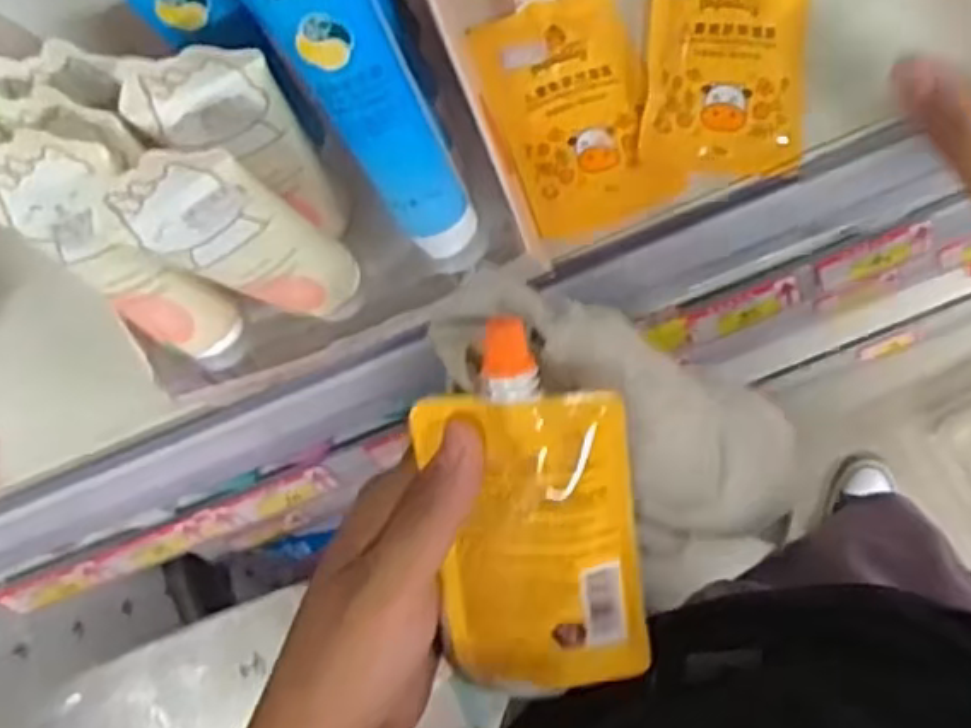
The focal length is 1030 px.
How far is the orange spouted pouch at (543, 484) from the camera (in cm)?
35.8
